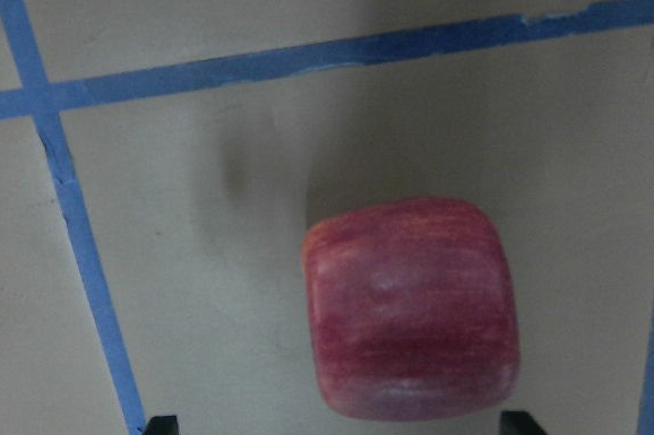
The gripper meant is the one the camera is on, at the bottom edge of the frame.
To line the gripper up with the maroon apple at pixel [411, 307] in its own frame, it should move 2 cm to the right and 4 cm up.
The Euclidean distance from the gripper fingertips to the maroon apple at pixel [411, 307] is 4 cm.
